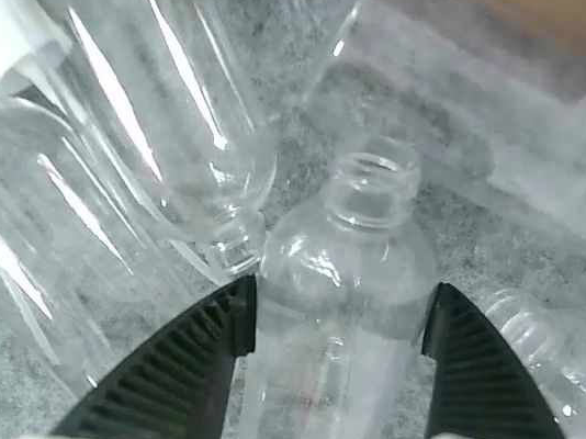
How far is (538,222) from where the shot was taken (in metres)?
0.149

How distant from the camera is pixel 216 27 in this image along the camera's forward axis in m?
0.132

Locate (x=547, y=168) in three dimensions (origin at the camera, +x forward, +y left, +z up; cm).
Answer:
(14.3, -7.4, 1.5)

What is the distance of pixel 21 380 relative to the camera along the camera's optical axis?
0.175 meters

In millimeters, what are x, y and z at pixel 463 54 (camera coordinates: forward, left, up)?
(133, -46, 45)

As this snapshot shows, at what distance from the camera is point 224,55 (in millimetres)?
134

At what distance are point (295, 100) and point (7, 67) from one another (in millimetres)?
73

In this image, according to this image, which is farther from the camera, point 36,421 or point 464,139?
point 36,421

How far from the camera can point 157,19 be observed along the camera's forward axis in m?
0.131

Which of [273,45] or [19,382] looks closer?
[273,45]

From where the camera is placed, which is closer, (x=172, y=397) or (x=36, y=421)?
(x=172, y=397)

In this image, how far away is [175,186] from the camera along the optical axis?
0.484ft

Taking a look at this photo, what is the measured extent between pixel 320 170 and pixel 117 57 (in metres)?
0.064

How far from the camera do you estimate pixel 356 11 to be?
13.0cm

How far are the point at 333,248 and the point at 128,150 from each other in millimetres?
65

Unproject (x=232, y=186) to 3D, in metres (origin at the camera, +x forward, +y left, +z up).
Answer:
(0.147, 0.018, 0.010)

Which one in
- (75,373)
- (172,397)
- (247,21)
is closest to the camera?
(172,397)

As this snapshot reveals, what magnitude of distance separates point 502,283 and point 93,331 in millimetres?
134

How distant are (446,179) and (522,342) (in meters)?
0.064

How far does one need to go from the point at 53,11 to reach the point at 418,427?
17.4cm

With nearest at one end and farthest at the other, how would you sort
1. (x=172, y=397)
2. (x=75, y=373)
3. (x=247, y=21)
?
(x=172, y=397)
(x=247, y=21)
(x=75, y=373)

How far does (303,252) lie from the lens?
0.440 feet

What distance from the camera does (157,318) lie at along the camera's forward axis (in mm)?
164
